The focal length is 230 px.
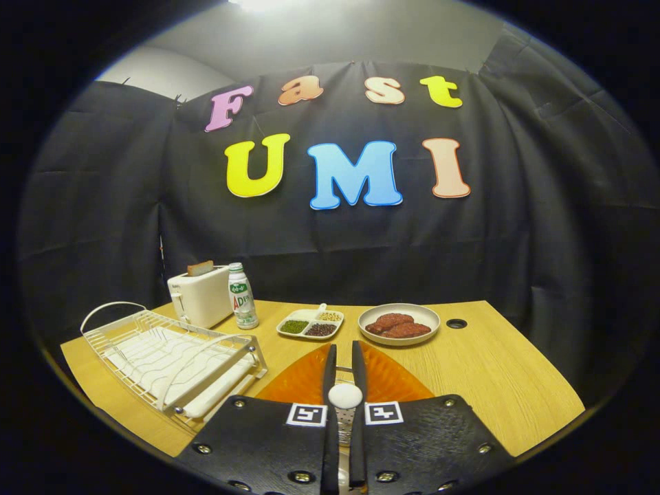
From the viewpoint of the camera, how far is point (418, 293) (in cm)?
77.5

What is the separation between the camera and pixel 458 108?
68.2 cm

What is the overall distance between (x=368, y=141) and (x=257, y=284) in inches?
30.25

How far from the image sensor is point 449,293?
0.756 metres

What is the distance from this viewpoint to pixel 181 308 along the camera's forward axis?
1.553ft

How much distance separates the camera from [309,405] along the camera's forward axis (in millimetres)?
66

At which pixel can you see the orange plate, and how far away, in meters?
[393, 378], 0.092 meters

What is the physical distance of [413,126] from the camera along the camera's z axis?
28.73 inches

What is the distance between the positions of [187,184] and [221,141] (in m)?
0.269

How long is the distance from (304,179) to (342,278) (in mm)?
442

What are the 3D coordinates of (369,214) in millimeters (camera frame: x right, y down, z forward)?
(139, -136, 782)

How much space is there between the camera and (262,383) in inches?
12.20

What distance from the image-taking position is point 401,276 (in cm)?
78.1

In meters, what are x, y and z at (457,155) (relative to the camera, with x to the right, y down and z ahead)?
(0.487, -0.421, 0.709)

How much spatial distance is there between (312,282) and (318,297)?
67 mm

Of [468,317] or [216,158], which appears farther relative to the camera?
[216,158]

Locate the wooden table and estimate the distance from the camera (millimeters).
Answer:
(507, 385), 204 millimeters

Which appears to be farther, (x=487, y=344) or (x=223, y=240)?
(x=223, y=240)

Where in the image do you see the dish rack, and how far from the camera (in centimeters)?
[173, 357], 33.8 centimeters

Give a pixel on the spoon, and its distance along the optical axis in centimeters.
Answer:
(345, 397), 7.6 centimeters

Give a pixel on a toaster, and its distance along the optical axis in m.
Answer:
(201, 295), 0.497 m
